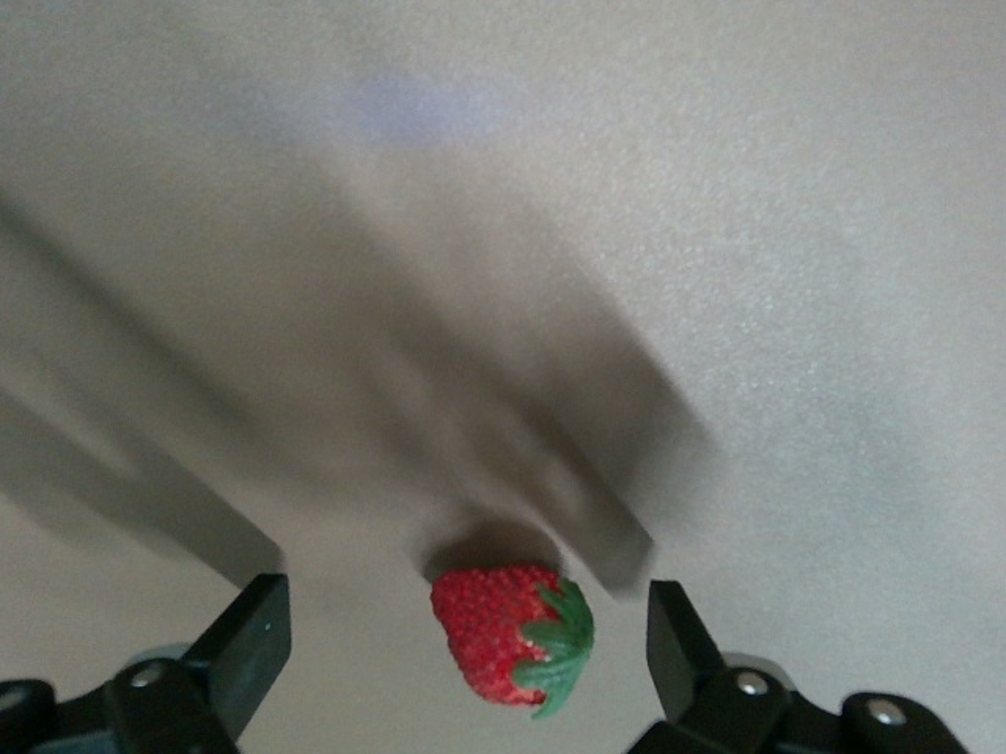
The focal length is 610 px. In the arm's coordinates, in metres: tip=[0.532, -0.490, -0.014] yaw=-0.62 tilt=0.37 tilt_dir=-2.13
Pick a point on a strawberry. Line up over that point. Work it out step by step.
Strawberry: pixel (519, 621)
Going straight down, the gripper lands at: (469, 613)
Gap right in the image ≈ 0.013 m
Gap up in the image ≈ 0.019 m
Image right, in the arm's axes = (cos(yaw), sin(yaw)) = (cos(-0.62), sin(-0.62)) = (0.814, -0.581)
Image up, in the arm's axes = (-sin(yaw), cos(yaw)) = (0.581, 0.814)
Move = gap right · image right + gap up · image up = 0.013 · (0.814, -0.581) + 0.019 · (0.581, 0.814) = (0.022, 0.008) m
Goal = tip + move = (0.532, -0.490) + (0.022, 0.008) = (0.554, -0.482) m
Distance to move = √(0.022² + 0.008²) = 0.023 m
Already lined up (within 0.02 m)? 0.023 ≥ 0.02, so no
